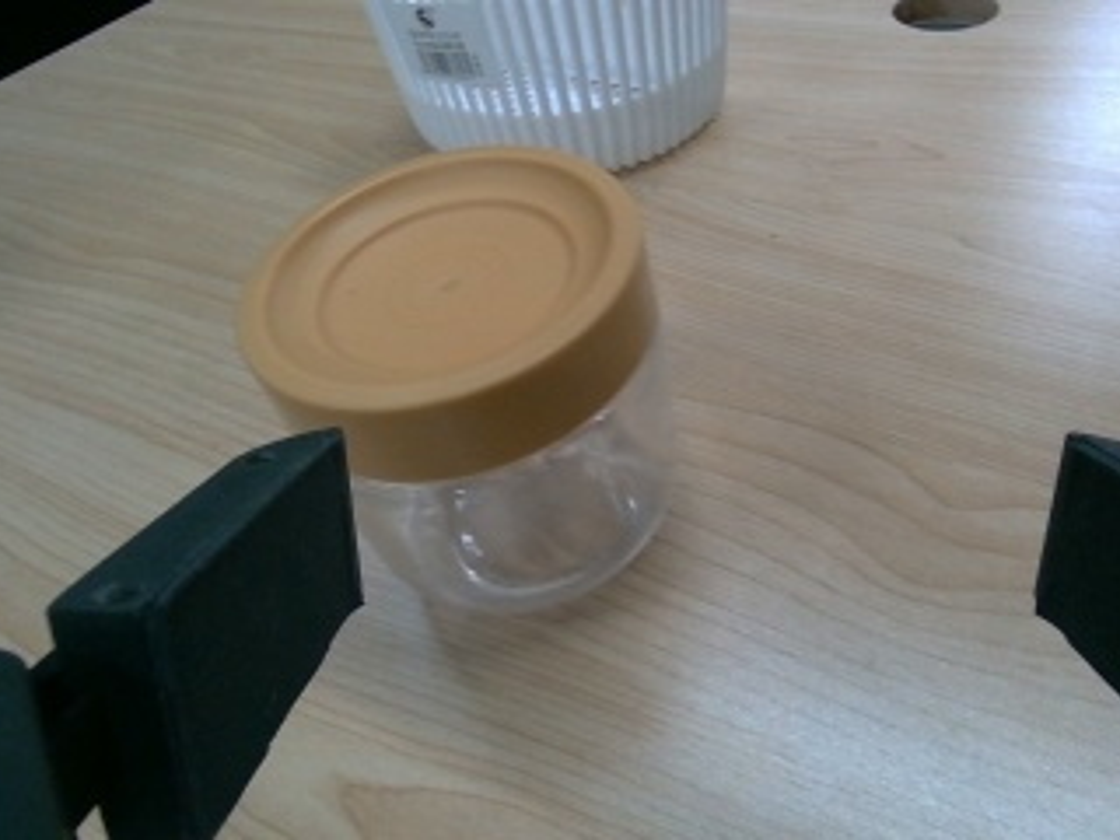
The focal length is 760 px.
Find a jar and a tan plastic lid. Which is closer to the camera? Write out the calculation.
Jar: at (586, 78), depth ≈ 28.2 cm
Tan plastic lid: at (446, 320), depth ≈ 14.4 cm
Compare the depths: 14.4 < 28.2
Closer: tan plastic lid
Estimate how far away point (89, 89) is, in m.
0.459
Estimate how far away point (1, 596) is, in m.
0.214
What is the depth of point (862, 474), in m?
0.202
